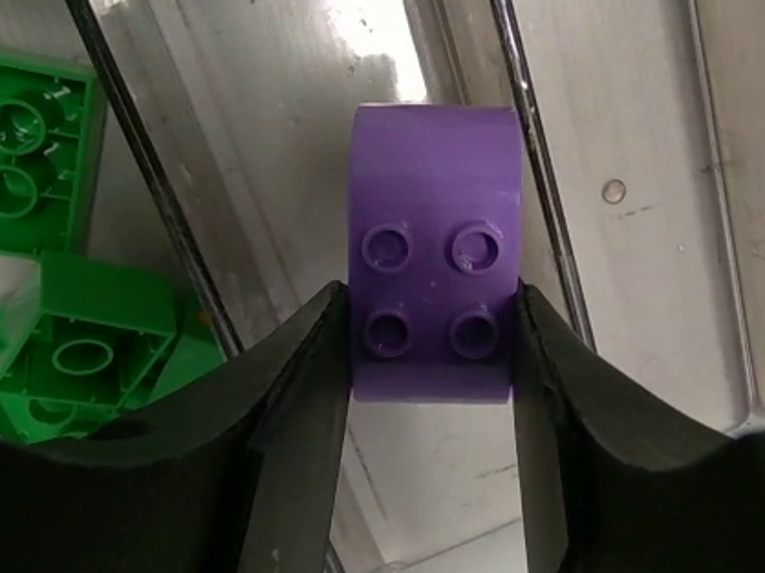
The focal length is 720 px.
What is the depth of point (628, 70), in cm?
22.7
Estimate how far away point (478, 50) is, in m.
0.209
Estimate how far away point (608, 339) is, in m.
0.254
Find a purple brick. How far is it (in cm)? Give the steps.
Location: (432, 248)
Endpoints: (431, 401), (436, 106)
Apparent size = √((436 - 431)² + (401 - 106)²) = 295 px
Actual size ≈ 5.8 cm
Depth = focal length × actual size / apparent size = 720 × 5.8 / 295 = 14.2 cm
